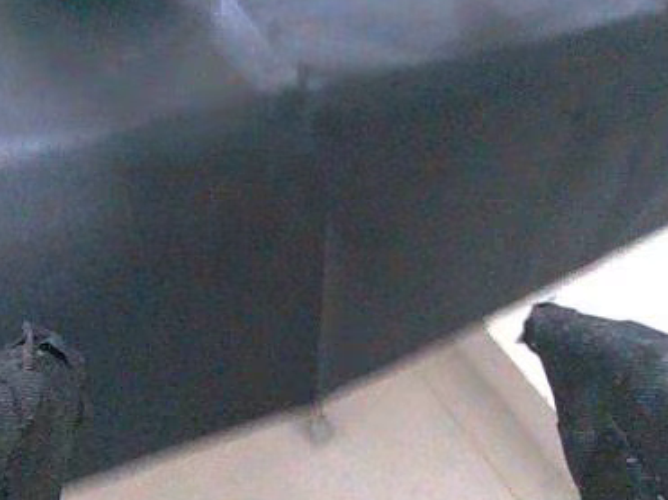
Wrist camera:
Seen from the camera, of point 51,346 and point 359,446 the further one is point 359,446.
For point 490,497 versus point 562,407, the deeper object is point 490,497.
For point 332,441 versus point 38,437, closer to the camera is point 38,437.
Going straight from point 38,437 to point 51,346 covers 0.5 inches.
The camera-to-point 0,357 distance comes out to 3.4 inches.
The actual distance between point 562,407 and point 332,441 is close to 32.2 inches.
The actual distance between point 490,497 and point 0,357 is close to 35.3 inches.
